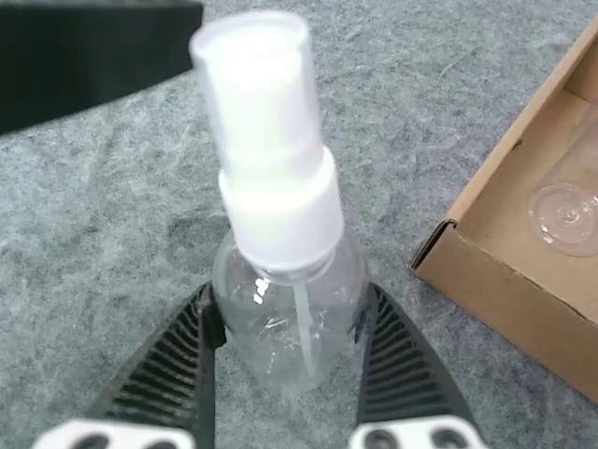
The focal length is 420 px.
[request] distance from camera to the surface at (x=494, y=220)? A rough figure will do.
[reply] About 23 centimeters from the camera.
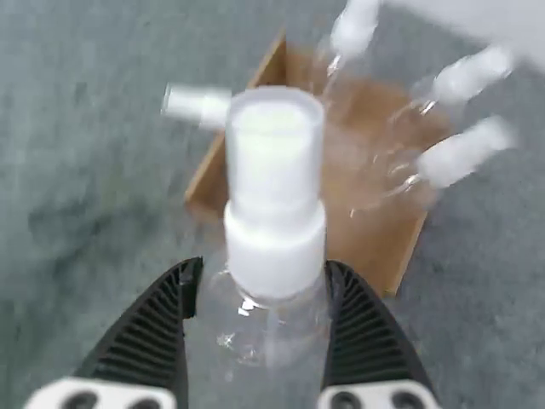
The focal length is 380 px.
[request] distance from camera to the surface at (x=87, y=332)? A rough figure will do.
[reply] About 31 centimeters from the camera.
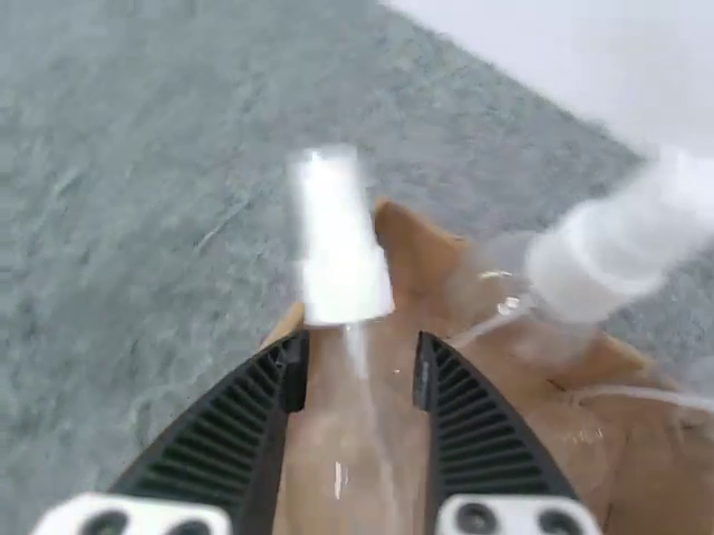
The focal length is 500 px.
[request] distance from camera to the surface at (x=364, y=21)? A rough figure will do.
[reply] About 29 centimeters from the camera.
